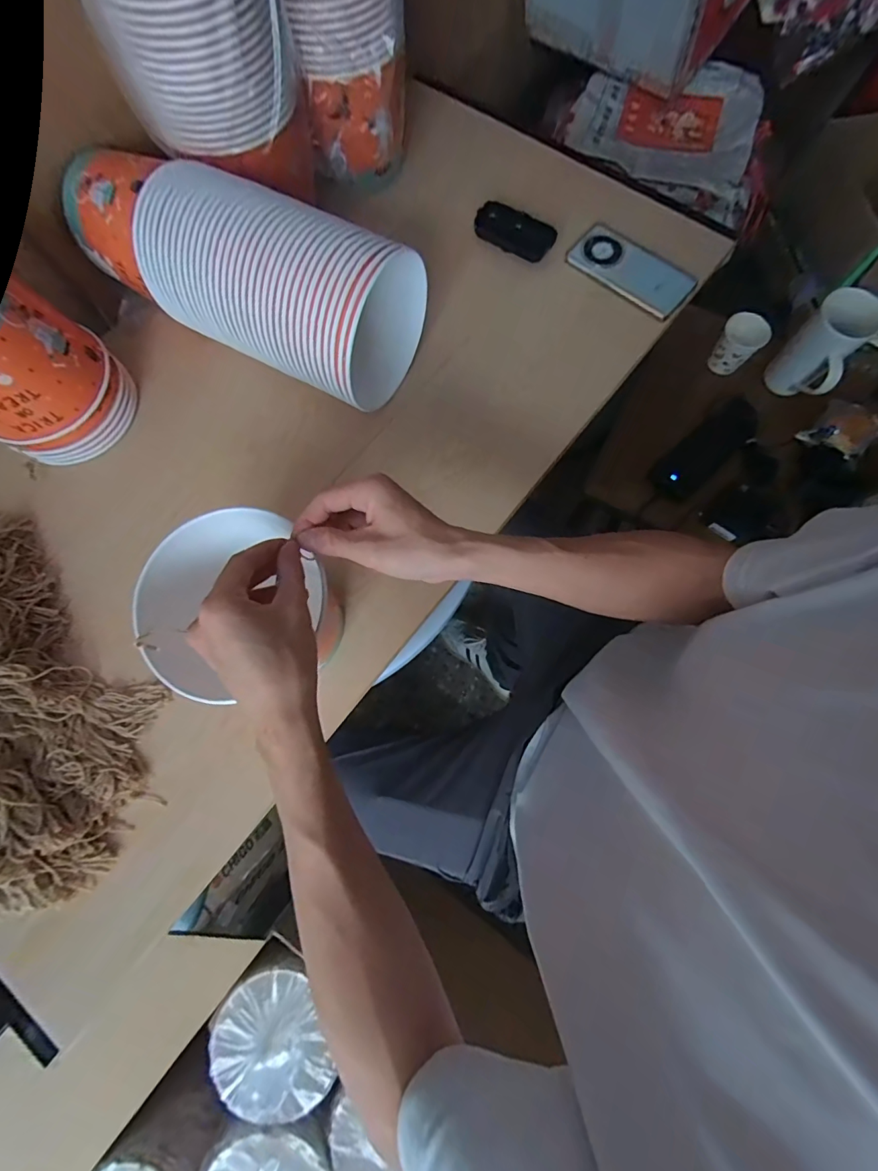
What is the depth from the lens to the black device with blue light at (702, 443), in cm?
73.8
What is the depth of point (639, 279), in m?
0.598
